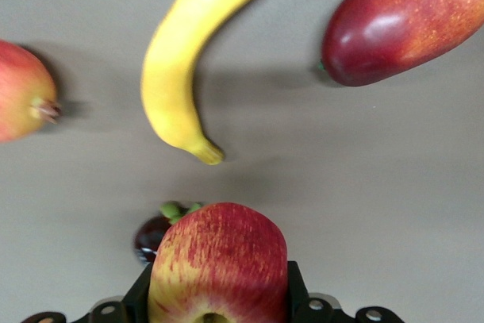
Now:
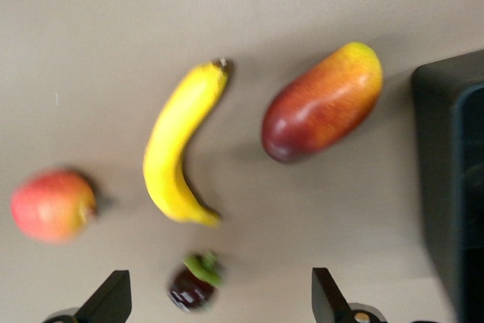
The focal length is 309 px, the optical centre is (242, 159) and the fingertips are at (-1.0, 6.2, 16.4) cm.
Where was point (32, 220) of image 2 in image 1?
out of view
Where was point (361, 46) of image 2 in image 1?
out of view
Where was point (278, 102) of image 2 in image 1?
out of view
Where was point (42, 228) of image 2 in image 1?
out of view
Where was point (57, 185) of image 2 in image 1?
[5, 56]
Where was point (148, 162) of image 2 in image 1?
[153, 53]
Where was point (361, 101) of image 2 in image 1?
[483, 2]
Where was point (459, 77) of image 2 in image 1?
out of view
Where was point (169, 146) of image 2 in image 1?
[190, 35]
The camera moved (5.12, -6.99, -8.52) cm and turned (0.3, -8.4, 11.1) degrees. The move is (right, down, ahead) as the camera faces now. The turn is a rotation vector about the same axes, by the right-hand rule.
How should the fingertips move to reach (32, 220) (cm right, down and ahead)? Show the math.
Match in image 1: out of view, so can't triangulate
Estimated depth ≈ 31.9 cm
Right of the camera ≈ -22.0 cm
Down from the camera ≈ 6.3 cm
From the fingertips = (right, down, depth) − fingertips = (-22.0, 6.3, 31.9) − (-1.0, 6.2, 16.4) = (-21.0, 0.1, 15.5) cm
Between the fingers? no
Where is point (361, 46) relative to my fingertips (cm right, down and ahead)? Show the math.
Match in image 1: out of view, so can't triangulate
Estimated depth ≈ 24.1 cm
Right of the camera = (x − centre x) × depth / focal length = (361 − 242) × 24.1 / 309 = 9.3 cm
Down from the camera = (y − centre y) × depth / focal length = (46 − 159) × 24.1 / 309 = -8.8 cm
From the fingertips = (right, down, depth) − fingertips = (9.3, -8.8, 24.1) − (-1.0, 6.2, 16.4) = (10.3, -15.0, 7.7) cm
Between the fingers? no
